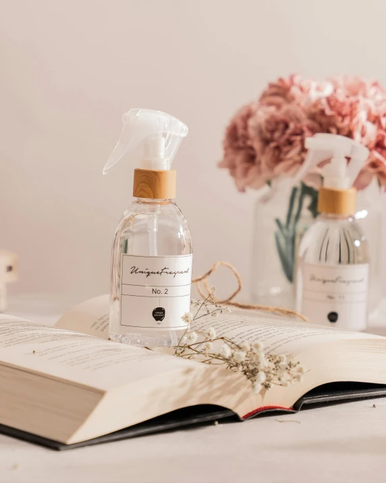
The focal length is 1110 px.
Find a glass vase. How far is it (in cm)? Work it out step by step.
Position in the image: (289, 233)
Edges: (252, 252), (382, 223)
Size in pixels = √((382 - 252)² + (252 - 223)²) = 133 px
Physical size ≈ 13.1 cm
Distance from the camera = focal length · physical size / size in pixels = 1110 · 13.1 / 133 = 109.3 cm
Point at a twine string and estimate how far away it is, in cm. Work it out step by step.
Position in the image: (231, 299)
Edges: (193, 279), (306, 321)
Size in pixels = √((306 - 193)² + (321 - 279)²) = 121 px
Physical size ≈ 10.3 cm
Distance from the camera = focal length · physical size / size in pixels = 1110 · 10.3 / 121 = 94.5 cm
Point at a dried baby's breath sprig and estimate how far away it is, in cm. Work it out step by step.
Position in the image: (236, 353)
Edges: (182, 318), (299, 382)
Size in pixels = √((299 - 182)² + (382 - 318)²) = 133 px
Physical size ≈ 8.4 cm
Distance from the camera = focal length · physical size / size in pixels = 1110 · 8.4 / 133 = 70.1 cm
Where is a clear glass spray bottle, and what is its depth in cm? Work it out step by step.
Position in the image: (150, 236)
Edges: (150, 346), (152, 111)
Size in pixels = √((152 - 150)² + (346 - 111)²) = 235 px
Physical size ≈ 16.6 cm
Distance from the camera = focal length · physical size / size in pixels = 1110 · 16.6 / 235 = 78.4 cm
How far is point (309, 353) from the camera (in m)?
0.731
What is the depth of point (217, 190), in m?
1.309
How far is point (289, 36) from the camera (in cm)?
128.3
